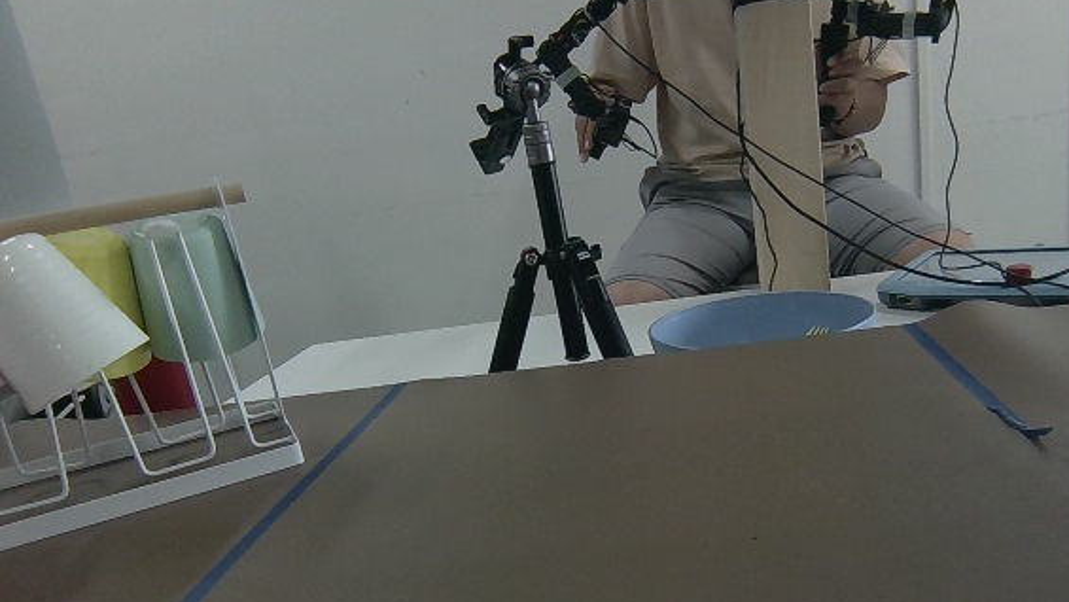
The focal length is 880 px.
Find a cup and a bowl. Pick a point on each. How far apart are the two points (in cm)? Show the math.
Cup: pixel (186, 241), depth ≈ 54.4 cm
Bowl: pixel (771, 315), depth ≈ 85.4 cm
Gap across the image ≈ 42.0 cm
Depth gap = 85.4 − 54.4 = 31.0 cm
Straight-line distance = √(gap across the image² + depth gap²) = √(42.0² + 31.0²) = 52.2 cm
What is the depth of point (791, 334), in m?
0.846
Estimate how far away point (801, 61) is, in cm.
117.0
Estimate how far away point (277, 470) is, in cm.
55.7
